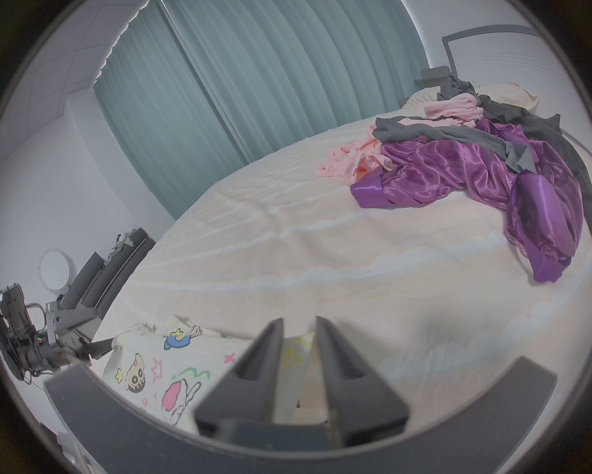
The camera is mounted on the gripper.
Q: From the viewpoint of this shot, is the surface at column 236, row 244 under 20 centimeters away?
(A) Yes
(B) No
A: B
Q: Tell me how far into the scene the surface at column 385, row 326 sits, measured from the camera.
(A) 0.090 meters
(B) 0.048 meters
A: A
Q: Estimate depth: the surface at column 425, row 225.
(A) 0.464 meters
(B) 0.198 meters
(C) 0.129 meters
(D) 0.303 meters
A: C
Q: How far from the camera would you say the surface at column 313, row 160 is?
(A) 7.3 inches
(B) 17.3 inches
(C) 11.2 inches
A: B
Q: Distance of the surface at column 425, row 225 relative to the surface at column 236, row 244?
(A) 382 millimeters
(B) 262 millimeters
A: B
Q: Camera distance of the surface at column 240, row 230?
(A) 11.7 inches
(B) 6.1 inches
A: A
